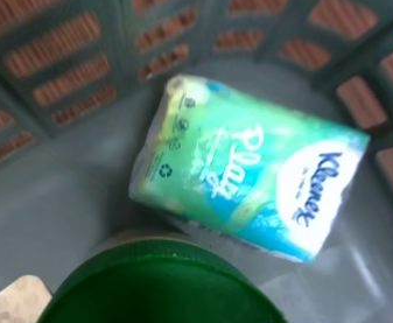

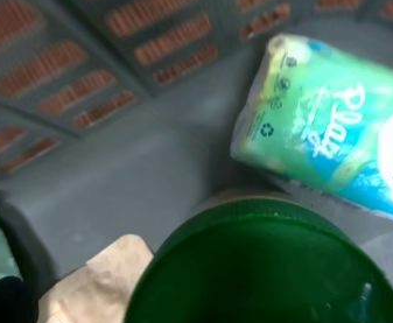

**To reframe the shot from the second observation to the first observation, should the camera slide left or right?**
right

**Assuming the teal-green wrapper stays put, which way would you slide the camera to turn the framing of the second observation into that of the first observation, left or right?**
right

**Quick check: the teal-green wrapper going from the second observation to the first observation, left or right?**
left

